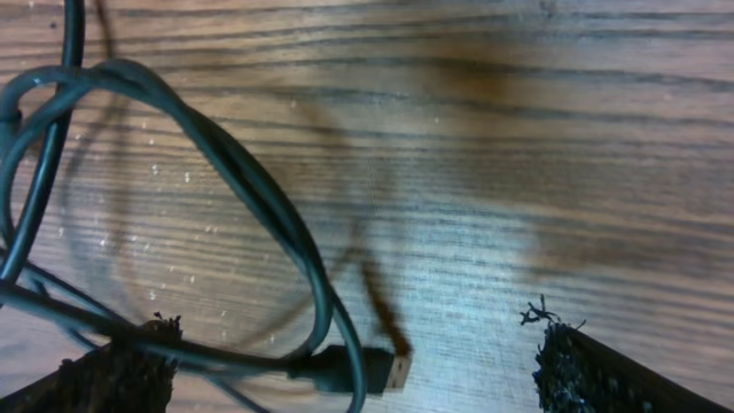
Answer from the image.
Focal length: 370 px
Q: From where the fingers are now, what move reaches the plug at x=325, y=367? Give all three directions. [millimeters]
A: 14 left / 40 down / 27 forward
